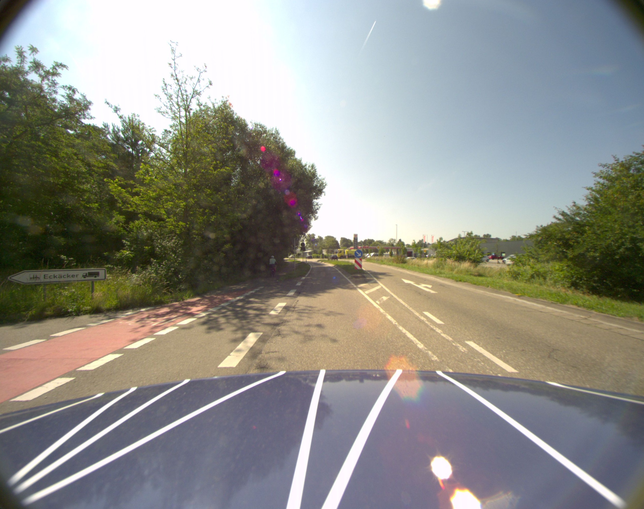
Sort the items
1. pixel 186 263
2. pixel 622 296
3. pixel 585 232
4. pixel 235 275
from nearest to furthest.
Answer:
pixel 585 232 → pixel 622 296 → pixel 186 263 → pixel 235 275

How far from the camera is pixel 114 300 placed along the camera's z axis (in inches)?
275

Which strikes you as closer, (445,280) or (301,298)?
(301,298)

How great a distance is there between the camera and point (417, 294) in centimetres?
939

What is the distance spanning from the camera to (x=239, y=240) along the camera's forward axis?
20222 mm

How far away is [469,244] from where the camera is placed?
24621 millimetres

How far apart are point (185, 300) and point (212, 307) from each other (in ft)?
6.65

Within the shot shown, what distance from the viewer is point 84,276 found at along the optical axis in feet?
24.1

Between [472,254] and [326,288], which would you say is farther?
[472,254]

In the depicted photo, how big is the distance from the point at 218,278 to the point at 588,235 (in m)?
17.5

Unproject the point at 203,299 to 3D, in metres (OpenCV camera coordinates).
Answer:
(-5.13, 1.82, 9.68)

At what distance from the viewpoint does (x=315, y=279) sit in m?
15.8

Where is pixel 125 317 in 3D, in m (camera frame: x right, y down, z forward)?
(-5.86, 1.79, 6.71)

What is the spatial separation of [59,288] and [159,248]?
4.05m

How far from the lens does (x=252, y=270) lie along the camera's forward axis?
884 inches

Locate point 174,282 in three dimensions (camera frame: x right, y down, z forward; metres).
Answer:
(-6.73, 1.15, 10.21)

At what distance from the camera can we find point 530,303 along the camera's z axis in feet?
22.1

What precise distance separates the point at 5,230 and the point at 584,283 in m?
26.2

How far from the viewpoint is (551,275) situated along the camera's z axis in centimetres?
1082

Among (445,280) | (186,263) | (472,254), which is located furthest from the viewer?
(472,254)

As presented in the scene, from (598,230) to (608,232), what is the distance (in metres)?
0.24

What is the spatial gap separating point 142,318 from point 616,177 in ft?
50.1

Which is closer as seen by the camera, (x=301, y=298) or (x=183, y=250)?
(x=301, y=298)
